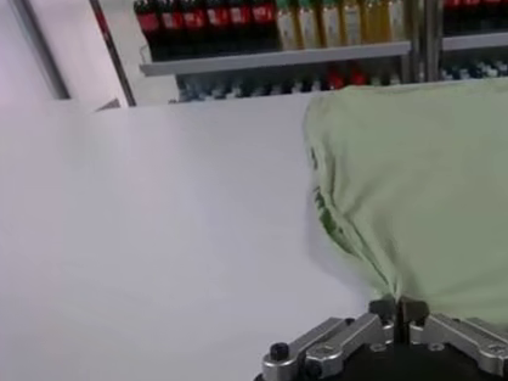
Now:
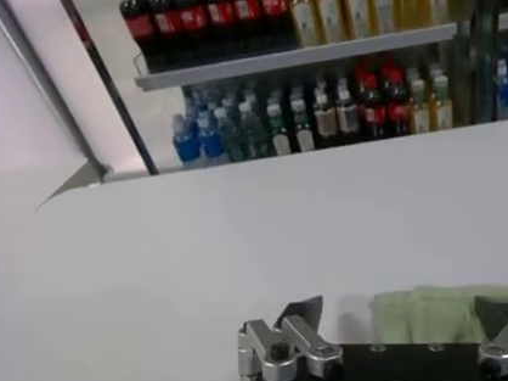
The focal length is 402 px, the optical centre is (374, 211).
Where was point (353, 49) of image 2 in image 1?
[326, 55]
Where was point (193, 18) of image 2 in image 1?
[194, 19]
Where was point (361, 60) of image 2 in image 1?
[333, 67]
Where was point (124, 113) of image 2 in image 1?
[128, 92]
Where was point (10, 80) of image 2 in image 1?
[17, 64]
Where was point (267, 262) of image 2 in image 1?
[238, 135]
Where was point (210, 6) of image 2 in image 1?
[209, 11]
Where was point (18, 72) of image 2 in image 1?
[26, 57]
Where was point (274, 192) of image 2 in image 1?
[246, 111]
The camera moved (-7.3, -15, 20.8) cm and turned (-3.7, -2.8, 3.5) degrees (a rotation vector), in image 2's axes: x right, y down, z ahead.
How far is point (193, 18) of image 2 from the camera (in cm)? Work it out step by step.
Match in image 1: (194, 19)
Lens distortion: small
With the camera's turn undone = (194, 19) rotated by (3.7, 2.8, -3.5) degrees = (200, 2)
Shift in y = 2 - 18 = -16 px
Pixels from centre = 2 - 211 = -209 px
Depth = (focal length * move down - pixels from centre * move ahead) / shift = (402 * (-15) - (-209) * 20.8) / (-16) = (-6030 - (-4347.2)) / (-16) = -1682.8 / (-16) = 105.2 cm
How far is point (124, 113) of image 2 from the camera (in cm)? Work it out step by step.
Match in image 1: (128, 92)
Lens distortion: small
With the camera's turn undone = (128, 92) rotated by (3.7, 2.8, -3.5) degrees = (142, 82)
Shift in y = 82 - 113 = -31 px
Pixels from centre = 82 - 211 = -129 px
Depth = (focal length * move down - pixels from centre * move ahead) / shift = (402 * (-15) - (-129) * 20.8) / (-31) = (-6030 - (-2683.2)) / (-31) = -3346.8 / (-31) = 108.0 cm
